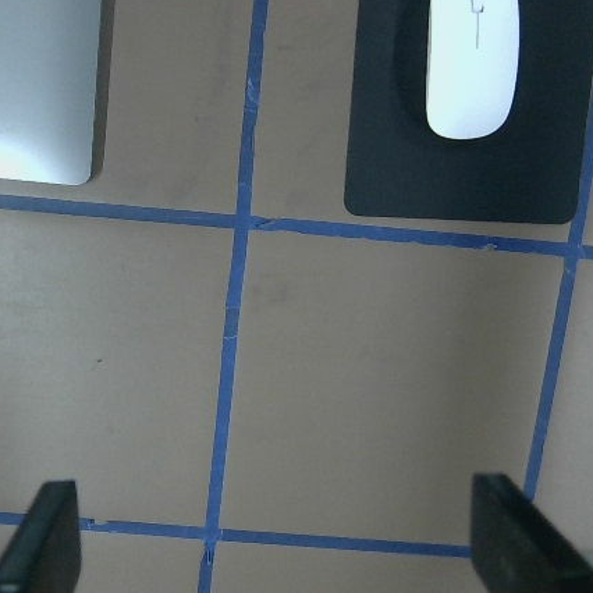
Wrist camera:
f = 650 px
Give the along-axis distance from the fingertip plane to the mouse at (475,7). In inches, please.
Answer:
about 11.0in
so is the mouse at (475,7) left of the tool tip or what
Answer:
nope
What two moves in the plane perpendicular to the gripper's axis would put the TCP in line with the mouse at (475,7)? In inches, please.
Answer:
5.9in right / 7.5in up
